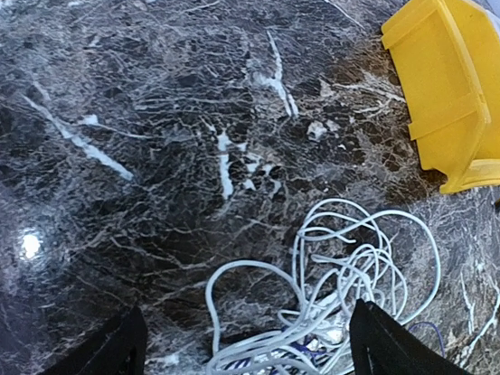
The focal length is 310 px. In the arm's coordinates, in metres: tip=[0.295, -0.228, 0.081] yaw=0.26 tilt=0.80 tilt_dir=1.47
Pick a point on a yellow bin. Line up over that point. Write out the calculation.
Yellow bin: pixel (471, 128)
Where the gripper would land: (205, 298)
Gap right in the picture ≈ 0.167 m
Gap up in the picture ≈ 0.093 m
Picture right, in the arm's axes = (cos(yaw), sin(yaw)) = (cos(0.26), sin(0.26)) = (0.966, 0.257)
Picture up, in the arm's axes = (-sin(yaw), cos(yaw)) = (-0.257, 0.966)
Move = gap right × picture right + gap up × picture up = 0.167 × (0.966, 0.257) + 0.093 × (-0.257, 0.966) = (0.137, 0.133) m
Target = tip + move = (0.295, -0.228) + (0.137, 0.133) = (0.432, -0.095) m
Length of the move = √(0.137² + 0.133²) = 0.191 m
Lined up before moving (within 0.02 m)? 0.191 ≥ 0.02, so no
